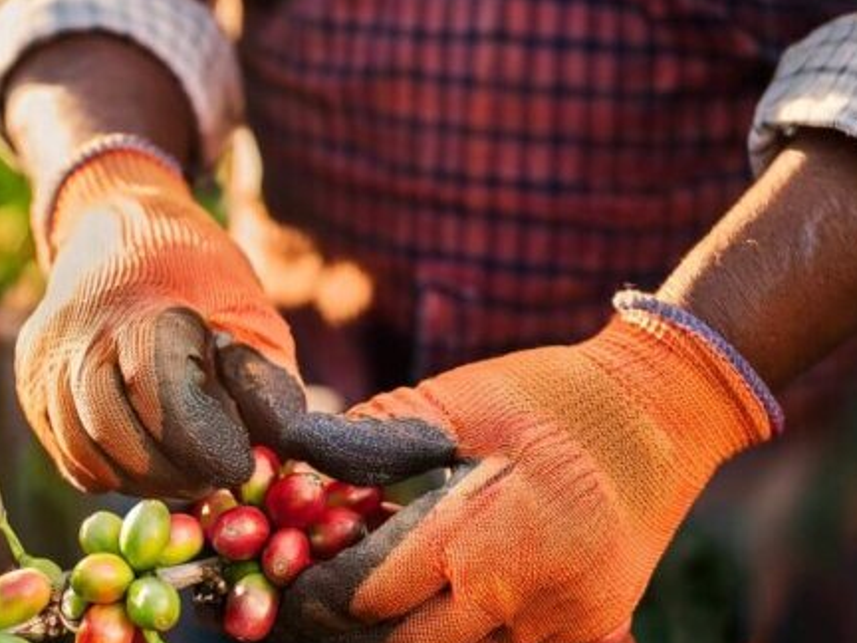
Input: How far is the glove cuff at column 709, row 342 from where the picture was taken (cm)?
Output: 66.1
Input: Distance of the orange glove at column 526, row 493 relative to the glove cuff at column 709, row 342 (cm)?
Output: 8.9
Input: What's the 3D distance the point at column 832, row 274 to the point at column 300, row 606 (cm)?
Output: 21.6
Input: how far away is the point at column 772, row 312 from the point at column 213, row 584
Answer in cm.
Output: 20.8
Input: Estimate how far from the lens the orange glove at column 526, row 493 is. Answer in cm.
Output: 61.6
Input: The point at column 772, row 312 — depth (cm)?
Output: 67.5
Input: How far away does the point at column 300, row 606 sit from the point where this was shot (cm)?
Output: 60.2
Input: How far into the scene is the point at column 213, row 584, counting from the camera (cm)?
Output: 60.7
